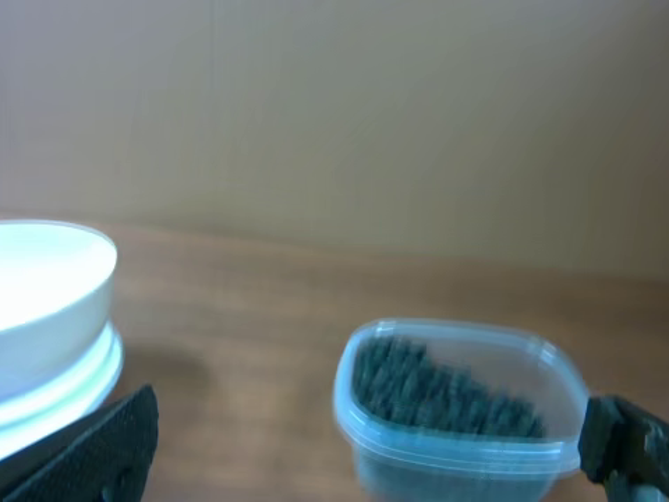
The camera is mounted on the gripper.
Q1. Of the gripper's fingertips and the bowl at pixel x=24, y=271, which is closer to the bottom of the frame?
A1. the gripper's fingertips

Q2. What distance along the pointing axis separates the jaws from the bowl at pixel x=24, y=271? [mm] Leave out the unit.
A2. 251

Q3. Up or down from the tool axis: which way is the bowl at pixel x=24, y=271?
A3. down

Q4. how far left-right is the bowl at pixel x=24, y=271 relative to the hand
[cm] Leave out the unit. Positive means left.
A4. +29.0

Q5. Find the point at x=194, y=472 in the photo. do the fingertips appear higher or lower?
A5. higher

